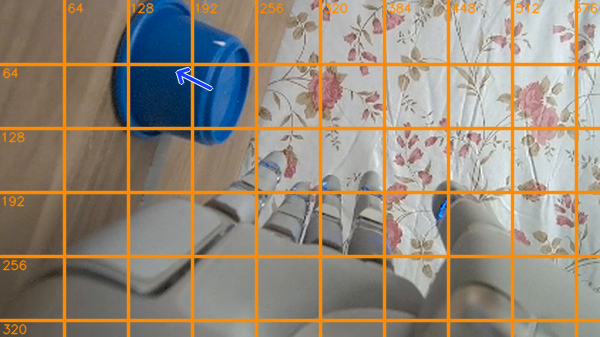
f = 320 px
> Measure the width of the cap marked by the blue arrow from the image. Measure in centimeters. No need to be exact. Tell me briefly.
Around 8 centimetres across.
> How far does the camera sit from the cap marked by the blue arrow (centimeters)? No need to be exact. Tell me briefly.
It's roughly 17 centimetres from the lens.
